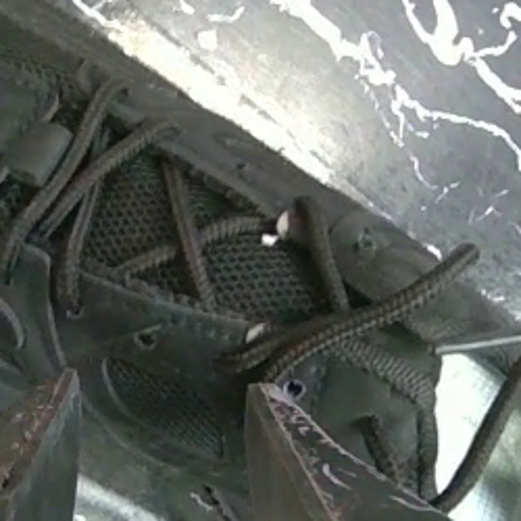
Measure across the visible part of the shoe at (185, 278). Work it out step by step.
Physical size ≈ 6.9 cm
Edge pixels: (102, 423), (262, 147)
Apparent size = √((262 - 102)² + (423 - 147)²) = 319 px
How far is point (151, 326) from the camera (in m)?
0.154
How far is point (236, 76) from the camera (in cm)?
27.0
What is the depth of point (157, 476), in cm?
24.9
